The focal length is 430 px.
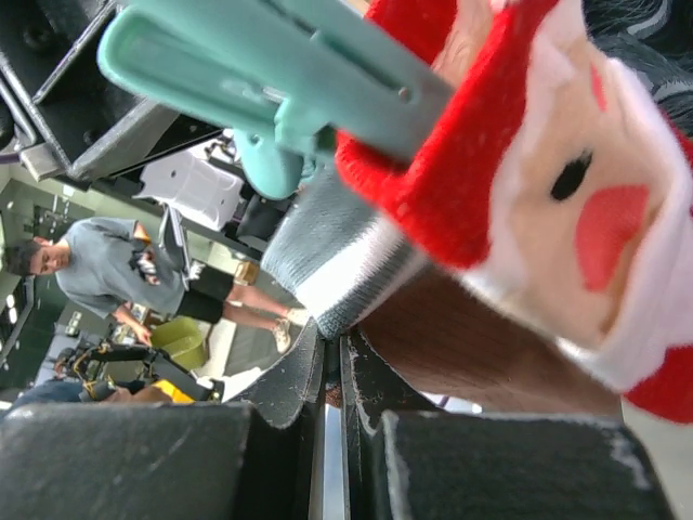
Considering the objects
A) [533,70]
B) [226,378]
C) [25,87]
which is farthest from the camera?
[226,378]

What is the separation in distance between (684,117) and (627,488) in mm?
244

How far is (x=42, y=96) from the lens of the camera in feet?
0.372

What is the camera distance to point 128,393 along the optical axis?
849 millimetres

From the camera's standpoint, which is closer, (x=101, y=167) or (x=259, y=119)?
(x=259, y=119)

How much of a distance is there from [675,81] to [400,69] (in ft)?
0.641

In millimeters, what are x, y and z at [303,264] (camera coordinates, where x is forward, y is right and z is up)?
(114, -11, 0)

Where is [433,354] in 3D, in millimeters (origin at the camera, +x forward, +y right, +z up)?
(137, 28, -29)

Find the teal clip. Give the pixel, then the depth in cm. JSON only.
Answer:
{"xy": [271, 65], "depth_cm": 6.1}

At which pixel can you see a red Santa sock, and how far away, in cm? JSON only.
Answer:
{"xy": [563, 184], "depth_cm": 6.9}

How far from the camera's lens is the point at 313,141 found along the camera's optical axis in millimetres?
69

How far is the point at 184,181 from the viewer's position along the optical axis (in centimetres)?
37.0

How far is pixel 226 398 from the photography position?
982mm

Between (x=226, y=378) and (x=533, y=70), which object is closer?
(x=533, y=70)

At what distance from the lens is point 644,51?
0.583ft

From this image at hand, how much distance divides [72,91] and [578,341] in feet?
0.457

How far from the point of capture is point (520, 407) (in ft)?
0.485

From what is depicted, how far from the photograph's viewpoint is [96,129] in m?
0.121
